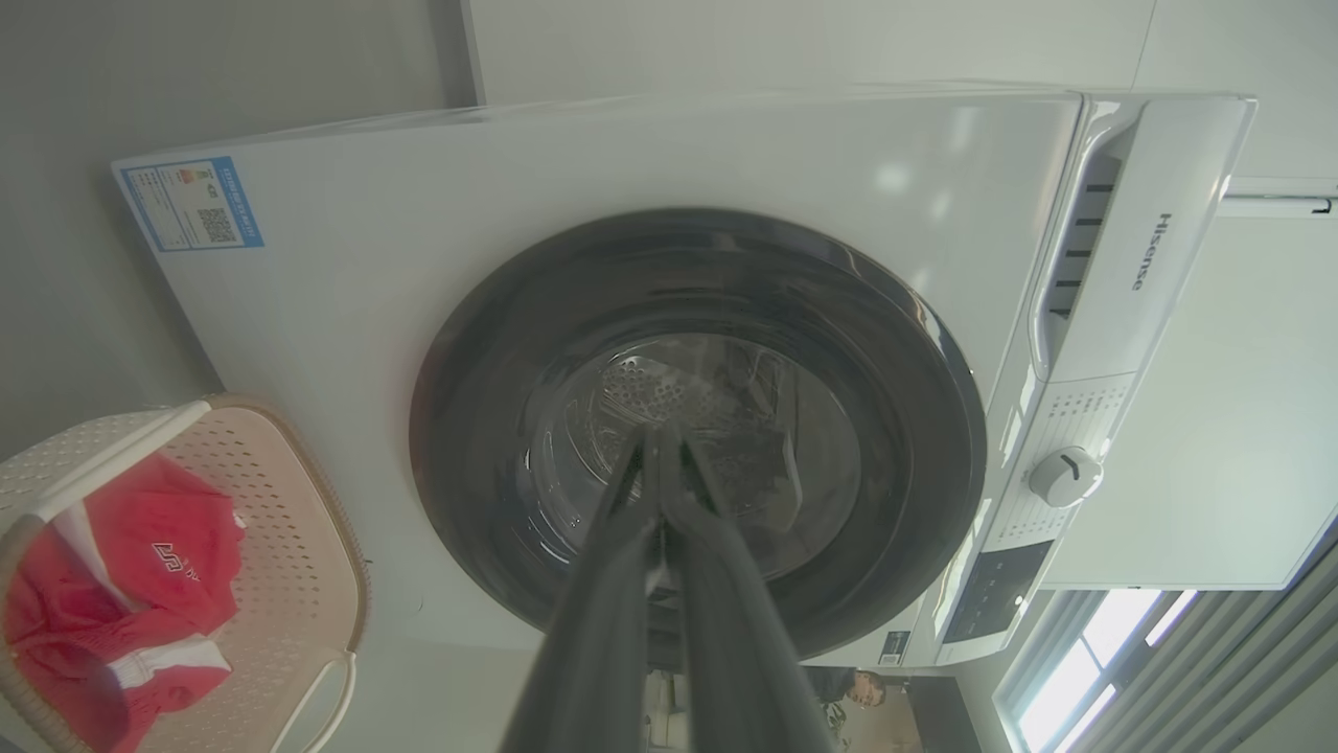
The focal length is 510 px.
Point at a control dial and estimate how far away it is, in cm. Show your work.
Location: (1066, 477)
Edges: (1044, 499), (1089, 455)
Span in the image = sqrt((1089 - 1044)^2 + (499 - 455)^2) = 63 px
True span: about 5.4 cm
Distance from the camera = focal length * true span / span in the image = 510 * 5.4 / 63 = 43.7 cm
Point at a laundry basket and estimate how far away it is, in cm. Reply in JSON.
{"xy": [290, 634], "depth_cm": 50.5}
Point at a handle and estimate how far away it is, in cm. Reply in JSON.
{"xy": [346, 657], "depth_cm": 50.0}
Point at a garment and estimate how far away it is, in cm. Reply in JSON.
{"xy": [118, 602], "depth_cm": 34.3}
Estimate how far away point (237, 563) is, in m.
0.456
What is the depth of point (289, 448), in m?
0.445
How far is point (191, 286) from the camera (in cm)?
43.2
